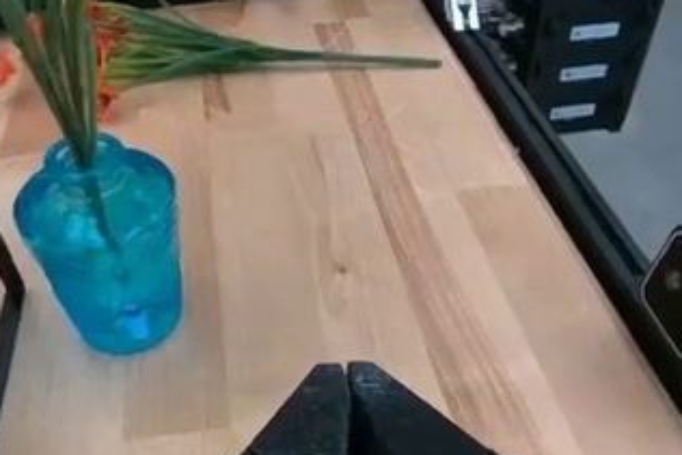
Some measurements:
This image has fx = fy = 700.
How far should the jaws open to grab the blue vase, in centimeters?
Maybe 6.2 centimetres.
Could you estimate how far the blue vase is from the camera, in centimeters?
It's roughly 29.0 centimetres from the lens.
